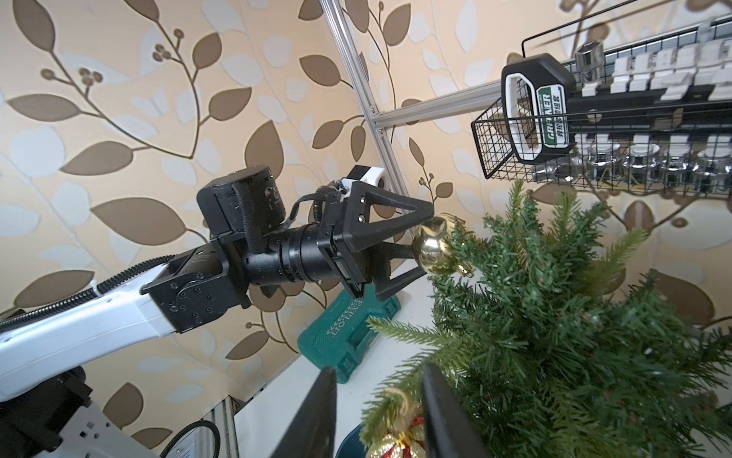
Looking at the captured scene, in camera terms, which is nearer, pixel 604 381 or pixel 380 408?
pixel 380 408

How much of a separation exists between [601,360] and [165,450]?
0.886 m

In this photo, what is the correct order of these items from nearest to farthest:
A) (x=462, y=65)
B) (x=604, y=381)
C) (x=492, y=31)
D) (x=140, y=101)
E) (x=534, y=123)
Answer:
1. (x=604, y=381)
2. (x=534, y=123)
3. (x=492, y=31)
4. (x=462, y=65)
5. (x=140, y=101)

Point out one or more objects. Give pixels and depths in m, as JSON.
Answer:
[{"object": "shiny gold ornament", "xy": [434, 249], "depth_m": 0.235}, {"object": "red-and-gold striped ornament", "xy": [394, 450], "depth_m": 0.171}]

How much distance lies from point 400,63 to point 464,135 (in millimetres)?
226

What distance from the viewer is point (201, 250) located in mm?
294

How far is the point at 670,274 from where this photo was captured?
0.421 metres

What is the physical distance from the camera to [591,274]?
0.206 metres

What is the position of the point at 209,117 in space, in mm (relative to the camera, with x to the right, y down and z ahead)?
(-362, -240, 628)

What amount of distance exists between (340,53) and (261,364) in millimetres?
861

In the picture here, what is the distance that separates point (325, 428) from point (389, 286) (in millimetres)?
222

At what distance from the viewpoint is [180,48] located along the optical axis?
577 mm

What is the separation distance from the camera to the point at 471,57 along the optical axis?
501 mm

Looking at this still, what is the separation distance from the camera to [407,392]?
151mm

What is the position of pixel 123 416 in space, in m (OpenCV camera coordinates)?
(-0.573, 0.414, 0.644)

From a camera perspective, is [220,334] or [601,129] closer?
[601,129]

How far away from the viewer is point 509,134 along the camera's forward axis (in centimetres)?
36.6

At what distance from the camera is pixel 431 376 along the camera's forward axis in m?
0.087
